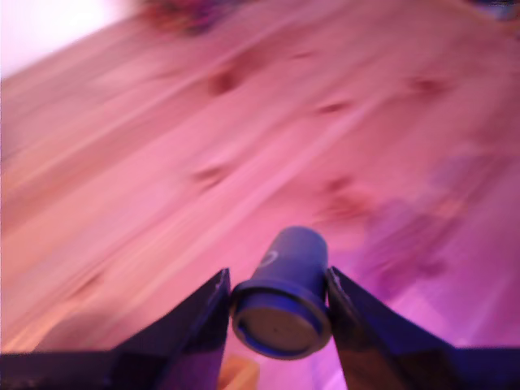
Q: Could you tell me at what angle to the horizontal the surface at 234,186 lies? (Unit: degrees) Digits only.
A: 0
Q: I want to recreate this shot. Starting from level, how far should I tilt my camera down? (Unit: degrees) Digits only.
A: 55
